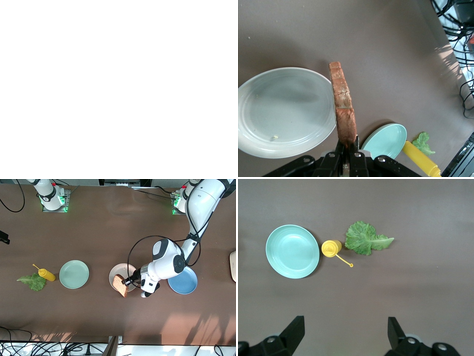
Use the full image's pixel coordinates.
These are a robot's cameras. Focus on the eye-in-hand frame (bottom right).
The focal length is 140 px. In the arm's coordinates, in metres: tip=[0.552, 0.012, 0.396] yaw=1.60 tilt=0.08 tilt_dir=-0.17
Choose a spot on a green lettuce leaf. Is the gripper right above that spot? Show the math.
Green lettuce leaf: at (364, 240)
Where the gripper would land: (354, 264)
Error right in the picture ~ 0.040 m
Error up in the picture ~ 0.091 m
Picture right, in the arm's axes = (cos(yaw), sin(yaw)) = (cos(1.60), sin(1.60)) = (-0.029, 1.000)
Picture up, in the arm's axes = (-sin(yaw), cos(yaw)) = (-1.000, -0.029)
Move = error right * picture right + error up * picture up = 0.040 * (-0.029, 1.000) + 0.091 * (-1.000, -0.029) = (-0.092, 0.037) m
Target = tip + move = (0.552, 0.012) + (-0.092, 0.037) = (0.460, 0.049) m
Length of the move = sqrt((-0.092)**2 + 0.037**2) = 0.099 m
Lined up (within 0.02 m)? 0.099 >= 0.02, so no
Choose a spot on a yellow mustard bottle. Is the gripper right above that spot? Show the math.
Yellow mustard bottle: at (331, 248)
Where the gripper would land: (354, 264)
Error right in the picture ~ -0.060 m
Error up in the picture ~ 0.069 m
Picture right, in the arm's axes = (cos(yaw), sin(yaw)) = (cos(1.60), sin(1.60)) = (-0.029, 1.000)
Picture up, in the arm's axes = (-sin(yaw), cos(yaw)) = (-1.000, -0.029)
Move = error right * picture right + error up * picture up = -0.060 * (-0.029, 1.000) + 0.069 * (-1.000, -0.029) = (-0.067, -0.062) m
Target = tip + move = (0.552, 0.012) + (-0.067, -0.062) = (0.485, -0.050) m
Length of the move = sqrt((-0.067)**2 + (-0.062)**2) = 0.091 m
Lined up (within 0.02 m)? 0.091 >= 0.02, so no
